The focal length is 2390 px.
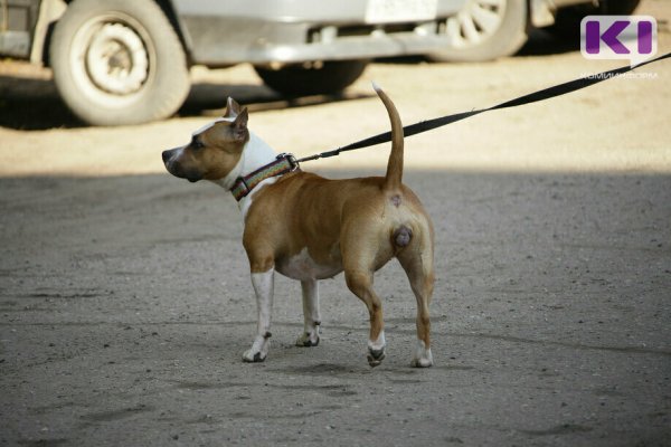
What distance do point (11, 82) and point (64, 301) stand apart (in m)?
16.0

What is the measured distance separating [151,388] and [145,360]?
0.92m

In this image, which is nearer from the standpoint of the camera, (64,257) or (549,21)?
(64,257)

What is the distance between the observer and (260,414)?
345 inches

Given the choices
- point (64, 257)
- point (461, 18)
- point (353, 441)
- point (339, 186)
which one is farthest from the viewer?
point (461, 18)

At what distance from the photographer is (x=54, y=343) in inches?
440

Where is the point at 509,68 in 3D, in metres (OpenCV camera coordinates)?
(1.90, -1.70, 26.16)

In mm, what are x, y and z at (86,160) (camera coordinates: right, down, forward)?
(-2116, -537, 20312)

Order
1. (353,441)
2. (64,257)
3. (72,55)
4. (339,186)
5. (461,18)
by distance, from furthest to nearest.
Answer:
(461,18), (72,55), (64,257), (339,186), (353,441)

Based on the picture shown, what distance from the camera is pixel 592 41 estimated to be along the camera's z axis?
28719 mm

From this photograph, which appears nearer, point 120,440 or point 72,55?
point 120,440

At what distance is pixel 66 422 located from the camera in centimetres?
878

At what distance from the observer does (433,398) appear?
9.00m

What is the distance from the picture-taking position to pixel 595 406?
8.63m

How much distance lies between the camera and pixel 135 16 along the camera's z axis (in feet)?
70.0

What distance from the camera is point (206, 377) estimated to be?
990 cm

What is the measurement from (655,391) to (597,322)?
2109mm

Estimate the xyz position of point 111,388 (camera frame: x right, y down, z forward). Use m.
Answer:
(-0.90, 0.66, 9.62)

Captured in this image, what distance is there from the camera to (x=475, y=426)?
327 inches

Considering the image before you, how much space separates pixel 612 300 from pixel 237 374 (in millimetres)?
2527

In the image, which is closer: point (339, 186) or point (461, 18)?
point (339, 186)

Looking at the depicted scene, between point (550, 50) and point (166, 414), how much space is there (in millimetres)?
20812

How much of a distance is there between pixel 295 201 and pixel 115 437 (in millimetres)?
2225
